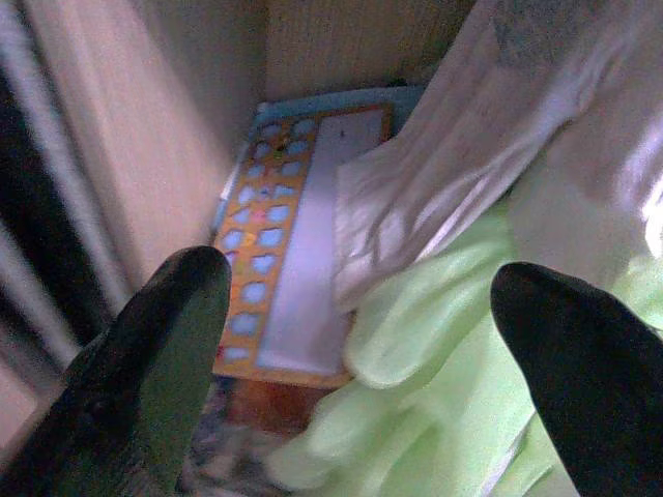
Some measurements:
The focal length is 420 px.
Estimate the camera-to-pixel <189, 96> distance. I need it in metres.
0.417 m.
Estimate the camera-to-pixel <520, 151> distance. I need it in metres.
0.277 m.
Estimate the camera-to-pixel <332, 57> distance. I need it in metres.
0.593 m.
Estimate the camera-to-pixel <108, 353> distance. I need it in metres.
0.062 m.
